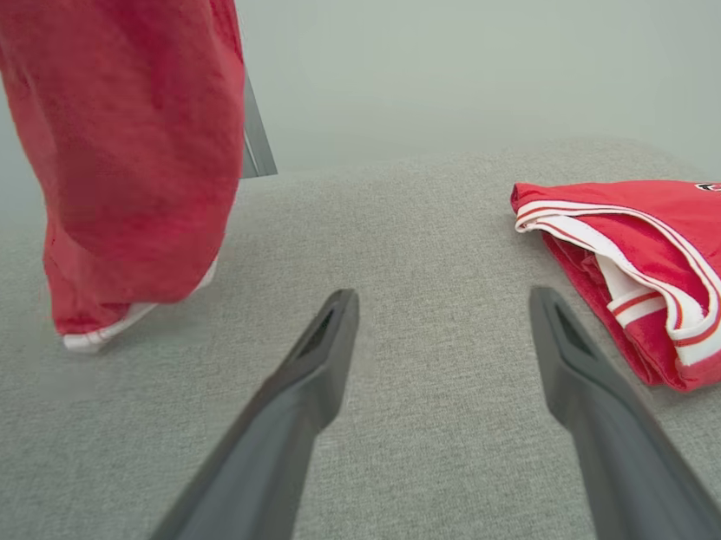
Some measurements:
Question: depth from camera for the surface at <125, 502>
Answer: 20.1 cm

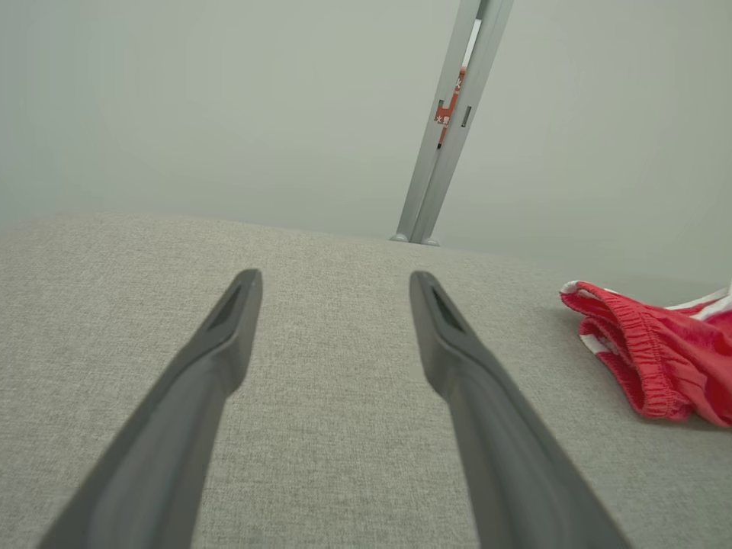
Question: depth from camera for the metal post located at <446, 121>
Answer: 66.3 cm

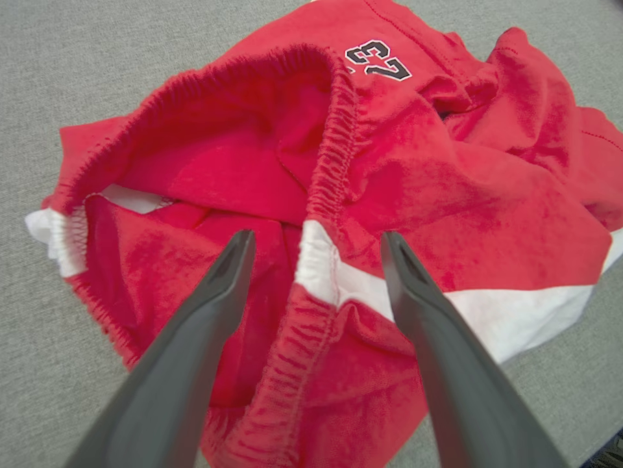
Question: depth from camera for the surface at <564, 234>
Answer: 14.2 cm

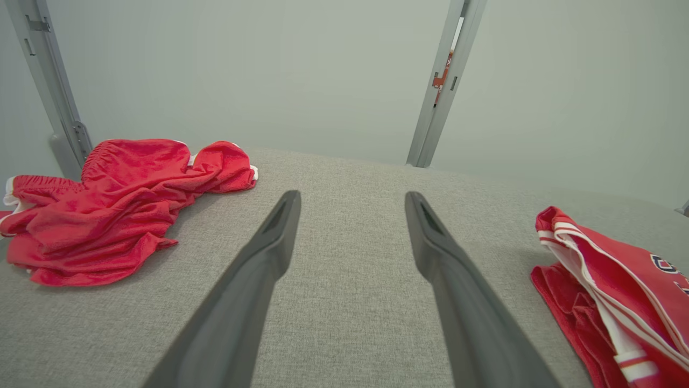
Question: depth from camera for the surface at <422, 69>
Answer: 65.8 cm

